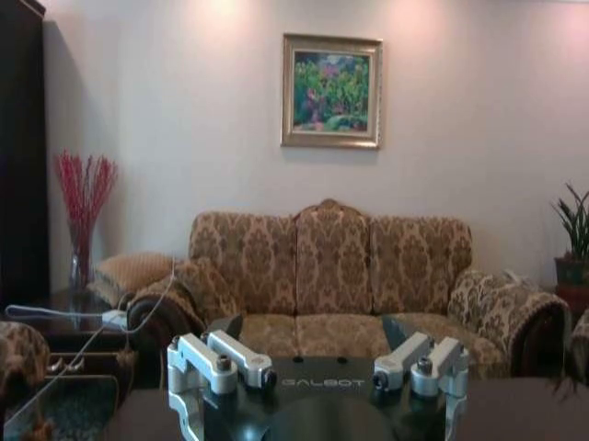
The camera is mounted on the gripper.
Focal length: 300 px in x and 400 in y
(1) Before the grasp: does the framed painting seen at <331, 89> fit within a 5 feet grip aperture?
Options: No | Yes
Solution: Yes
